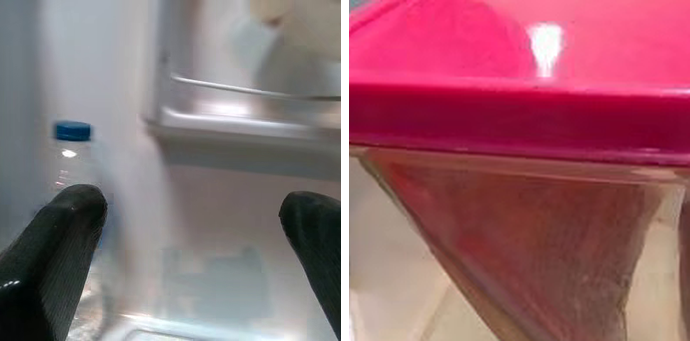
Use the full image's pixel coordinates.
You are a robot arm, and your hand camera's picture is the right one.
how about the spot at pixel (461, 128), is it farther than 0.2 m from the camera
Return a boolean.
False

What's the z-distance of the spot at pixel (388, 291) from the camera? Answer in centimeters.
I'd say 10.0 cm.

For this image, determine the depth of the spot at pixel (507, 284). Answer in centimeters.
9.2 cm, roughly.

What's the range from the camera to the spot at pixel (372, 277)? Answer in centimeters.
About 9.8 cm.

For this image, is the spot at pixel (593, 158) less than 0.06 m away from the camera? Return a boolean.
False

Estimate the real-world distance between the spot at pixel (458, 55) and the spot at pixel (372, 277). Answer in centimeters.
Roughly 3.4 cm.

